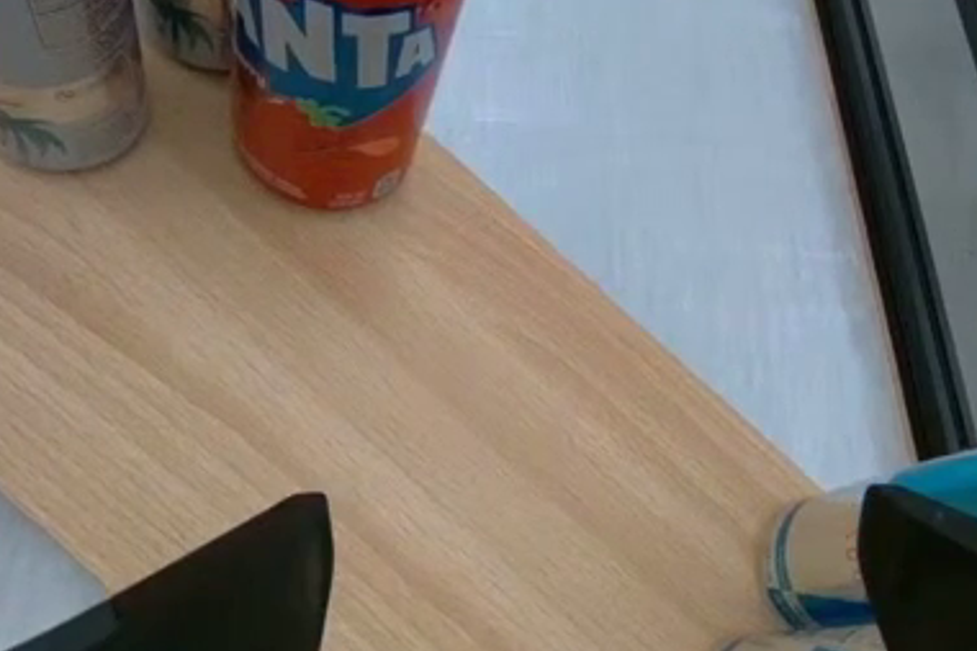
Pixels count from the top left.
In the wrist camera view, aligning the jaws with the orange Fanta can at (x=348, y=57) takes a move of 56 mm to the left and 64 mm up.
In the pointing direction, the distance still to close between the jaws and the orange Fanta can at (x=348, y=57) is 148 mm.
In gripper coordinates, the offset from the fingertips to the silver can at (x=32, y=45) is 141 mm to the left, 67 mm up and 147 mm forward.
